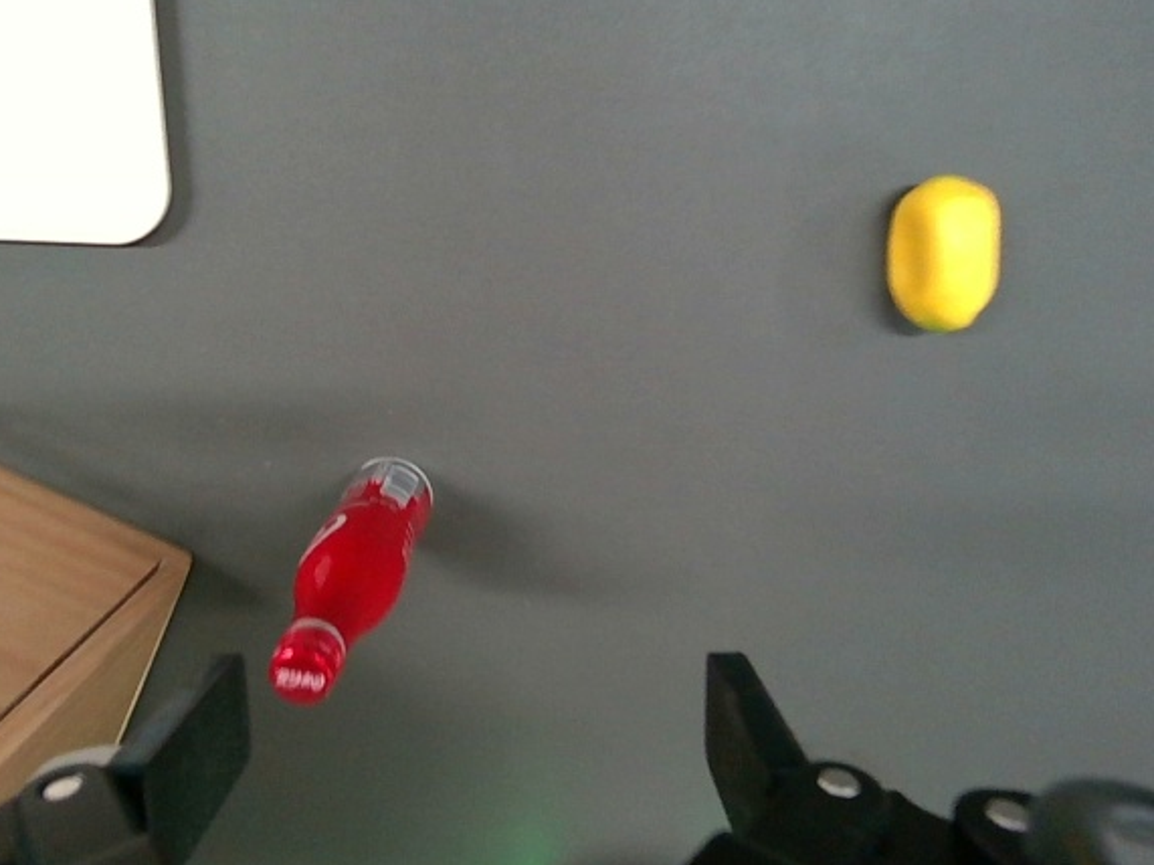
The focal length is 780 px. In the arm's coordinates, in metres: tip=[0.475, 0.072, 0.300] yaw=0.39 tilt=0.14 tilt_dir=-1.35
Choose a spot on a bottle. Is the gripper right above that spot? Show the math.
Bottle: pixel (352, 570)
Spot straight below the gripper: (513, 353)
Gap right in the image ≈ -0.072 m
Gap up in the image ≈ -0.074 m
Image right, in the arm's axes = (cos(yaw), sin(yaw)) = (cos(0.39), sin(0.39)) = (0.925, 0.380)
Image up, in the arm's axes = (-sin(yaw), cos(yaw)) = (-0.380, 0.925)
Move = gap right · image right + gap up · image up = -0.072 · (0.925, 0.380) + (-0.074) · (-0.380, 0.925) = (-0.038, -0.096) m
New position = tip + move = (0.475, 0.072) + (-0.038, -0.096) = (0.437, -0.024) m
Distance to move = √((-0.038)² + (-0.096)²) = 0.103 m
Lined up (within 0.02 m)? 0.103 ≥ 0.02, so no
